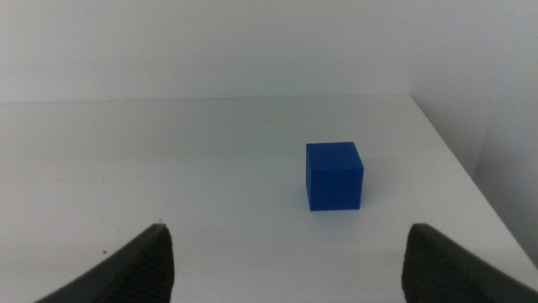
The blue cube at <334, 175> measures 54 mm across.
